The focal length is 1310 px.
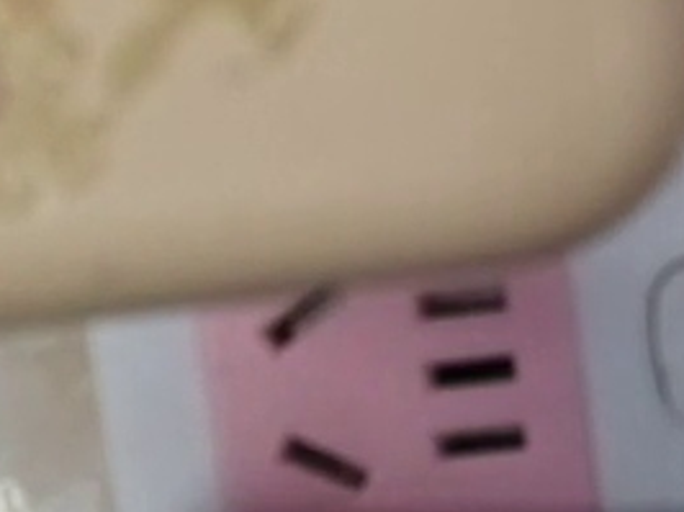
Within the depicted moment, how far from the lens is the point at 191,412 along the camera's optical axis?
0.115 metres

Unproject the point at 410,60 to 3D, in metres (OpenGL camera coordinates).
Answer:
(0.003, 0.008, -0.056)

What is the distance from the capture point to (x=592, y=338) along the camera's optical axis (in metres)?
0.109

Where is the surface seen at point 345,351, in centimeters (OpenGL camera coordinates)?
(0.0, -0.8, -11.2)

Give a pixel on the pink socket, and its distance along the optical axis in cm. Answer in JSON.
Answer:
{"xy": [410, 397], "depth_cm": 11.1}

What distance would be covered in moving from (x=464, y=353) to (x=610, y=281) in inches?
0.54

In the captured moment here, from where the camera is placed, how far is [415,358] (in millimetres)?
111

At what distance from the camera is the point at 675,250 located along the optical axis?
107 millimetres

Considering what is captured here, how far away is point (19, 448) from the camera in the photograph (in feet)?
0.706

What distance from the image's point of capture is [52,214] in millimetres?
60

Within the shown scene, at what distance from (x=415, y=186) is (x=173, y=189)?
11mm

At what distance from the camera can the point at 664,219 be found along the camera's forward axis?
0.351ft

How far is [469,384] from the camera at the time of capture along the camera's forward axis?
0.362 feet

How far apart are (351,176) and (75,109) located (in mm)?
13
